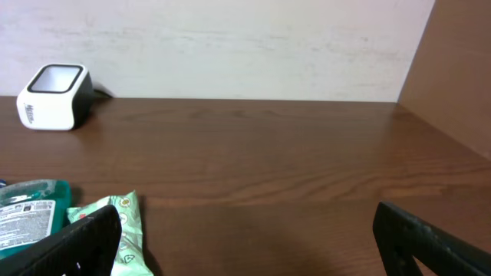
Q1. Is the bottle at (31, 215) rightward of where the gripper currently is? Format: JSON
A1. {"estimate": false}

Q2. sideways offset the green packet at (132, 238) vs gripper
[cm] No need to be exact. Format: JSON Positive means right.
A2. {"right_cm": -11}

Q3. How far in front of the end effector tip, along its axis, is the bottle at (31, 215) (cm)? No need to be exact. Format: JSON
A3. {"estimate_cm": 11}

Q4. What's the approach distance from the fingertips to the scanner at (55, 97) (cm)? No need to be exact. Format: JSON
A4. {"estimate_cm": 32}

